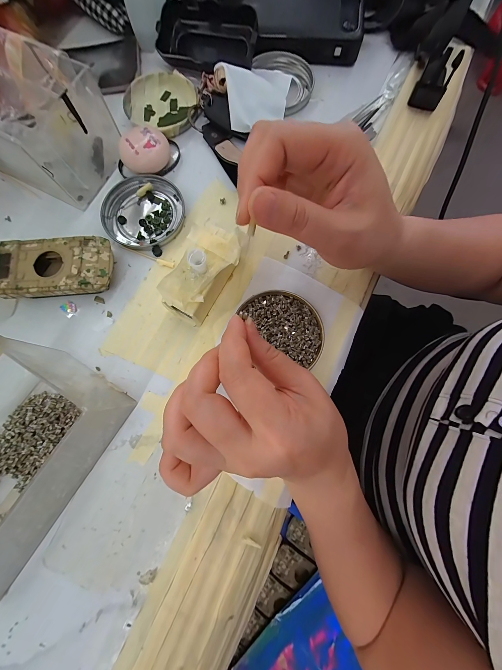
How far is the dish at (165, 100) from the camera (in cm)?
27.2
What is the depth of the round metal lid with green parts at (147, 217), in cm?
24.5
